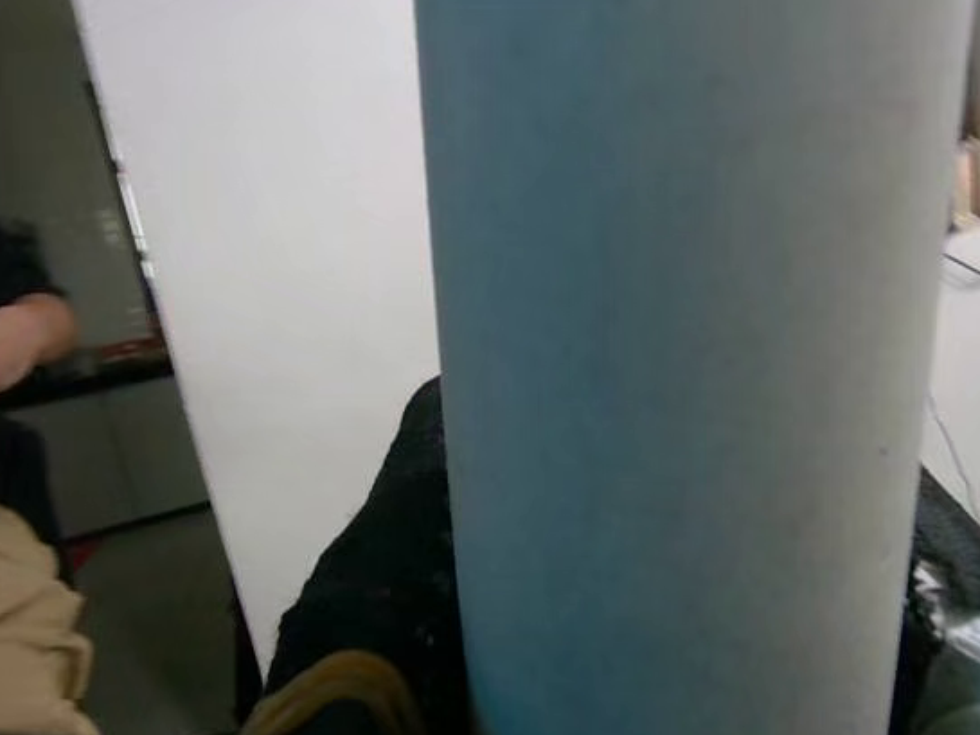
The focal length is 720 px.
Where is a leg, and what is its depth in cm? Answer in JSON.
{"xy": [687, 354], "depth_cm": 5.1}
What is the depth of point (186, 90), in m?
0.775
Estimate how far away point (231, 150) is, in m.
0.787
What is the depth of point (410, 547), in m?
0.064
